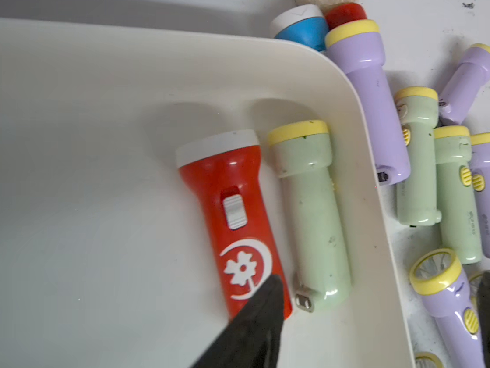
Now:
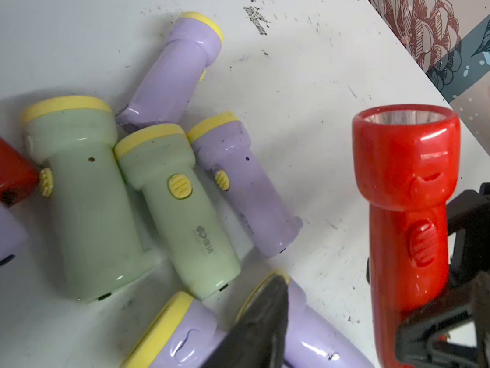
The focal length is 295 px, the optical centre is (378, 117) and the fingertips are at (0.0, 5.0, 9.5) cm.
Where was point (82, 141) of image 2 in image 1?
[426, 120]
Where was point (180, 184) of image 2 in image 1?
[467, 175]
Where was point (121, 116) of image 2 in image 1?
[440, 109]
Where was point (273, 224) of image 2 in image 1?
out of view
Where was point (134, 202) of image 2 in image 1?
[435, 172]
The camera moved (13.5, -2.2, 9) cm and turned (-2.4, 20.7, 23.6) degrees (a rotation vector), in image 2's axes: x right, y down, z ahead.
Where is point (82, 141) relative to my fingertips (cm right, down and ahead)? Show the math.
Match in image 1: (426, 120)
Lens distortion: small
With the camera's turn undone = (426, 120) rotated by (2.4, -20.7, -23.6) degrees = (316, 110)
Shift in x = 316 - 82 = 234 px
Pixels from centre = 316 - 378 = -62 px
Depth = (focal length × move right - pixels from centre × move ahead) / shift = (295 × 13.5 - (-62) × 9) / 234 = (3982.5 - (-558)) / 234 = 4540.5 / 234 = 19.4 cm
Right of the camera = (x - centre x) × depth / focal length = (82 - 378) × 19.4 / 295 = -19.5 cm
Down from the camera = (y - centre y) × depth / focal length = (141 - 117) × 19.4 / 295 = 1.6 cm
Offset = (right, down, depth) - fingertips = (-19.5, 1.6, 19.4) - (0.0, 5.0, 9.5) = (-19.5, -3.4, 9.9) cm
If I closed now, would that point be between the fingertips? no
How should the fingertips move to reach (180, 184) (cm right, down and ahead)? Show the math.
Match in image 1: (467, 175)
Lens distortion: small
With the camera's turn undone = (467, 175) rotated by (2.4, -20.7, -23.6) degrees = (373, 143)
Shift in x = 373 - 180 = 193 px
Pixels from centre = 373 - 378 = -5 px
Depth = (focal length × move right - pixels from centre × move ahead) / shift = (295 × 13.5 - (-5) × 9) / 193 = (3982.5 - (-45)) / 193 = 4027.5 / 193 = 20.9 cm
Right of the camera ≈ -14.1 cm
Down from the camera ≈ 4.4 cm
Offset = (right, down, depth) - fingertips = (-14.1, 4.4, 20.9) - (0.0, 5.0, 9.5) = (-14.1, -0.6, 11.4) cm
If I closed now, would that point be between the fingertips? no
